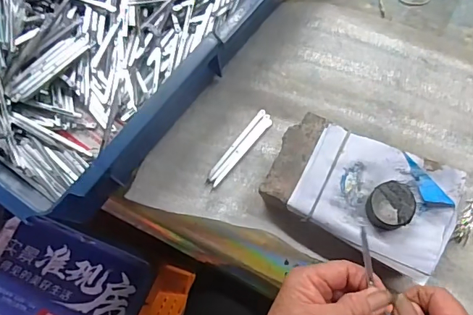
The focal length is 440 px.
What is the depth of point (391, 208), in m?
0.365
